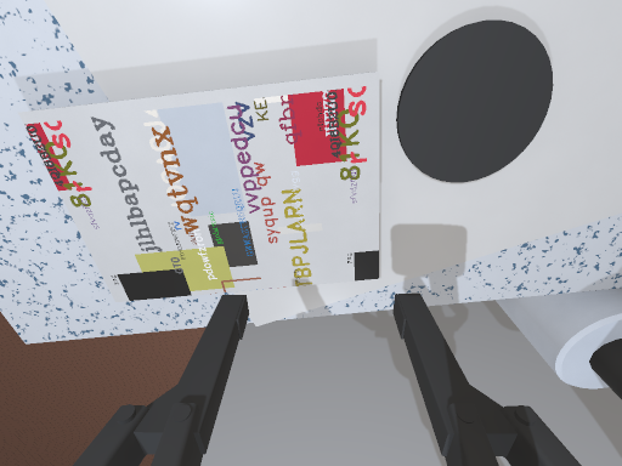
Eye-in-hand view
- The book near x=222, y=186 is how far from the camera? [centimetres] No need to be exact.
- Close to 19 centimeters.
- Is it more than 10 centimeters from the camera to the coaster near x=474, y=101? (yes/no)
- yes
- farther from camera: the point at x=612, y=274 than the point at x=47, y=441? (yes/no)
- no
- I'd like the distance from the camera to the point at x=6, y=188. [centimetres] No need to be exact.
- Roughly 20 centimeters.
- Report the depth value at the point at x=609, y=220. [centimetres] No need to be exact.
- About 22 centimeters.
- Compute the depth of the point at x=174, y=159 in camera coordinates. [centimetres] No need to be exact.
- I'd estimate 18 centimeters.
